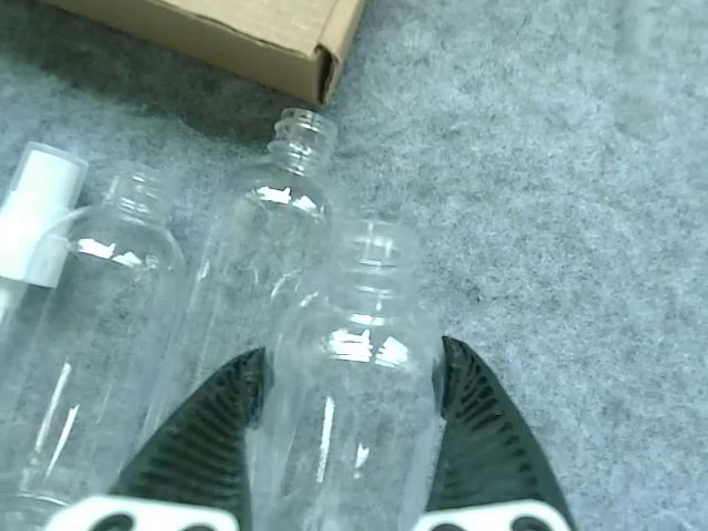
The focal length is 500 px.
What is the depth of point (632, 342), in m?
0.180
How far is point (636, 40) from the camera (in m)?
0.185
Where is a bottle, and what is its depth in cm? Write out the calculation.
Pixel: (94, 353)
Opposite edges: (56, 510), (135, 168)
Size in the image = √((135 − 56)² + (510 − 168)²) = 351 px
Real size ≈ 11.3 cm
Distance from the camera = focal length × real size ÷ size in the image = 500 × 11.3 ÷ 351 = 16.1 cm
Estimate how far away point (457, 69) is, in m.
0.177
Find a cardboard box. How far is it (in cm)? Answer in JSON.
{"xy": [289, 44], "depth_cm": 13.5}
